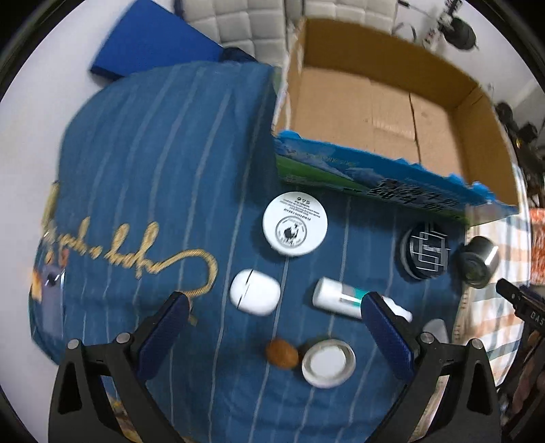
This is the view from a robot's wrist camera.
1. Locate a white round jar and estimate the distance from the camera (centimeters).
x=295, y=223, 22.7 centimetres
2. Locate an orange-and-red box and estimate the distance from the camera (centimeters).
This image doesn't seem to have an orange-and-red box in it.
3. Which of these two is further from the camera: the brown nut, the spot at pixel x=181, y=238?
The spot at pixel x=181, y=238 is further away.
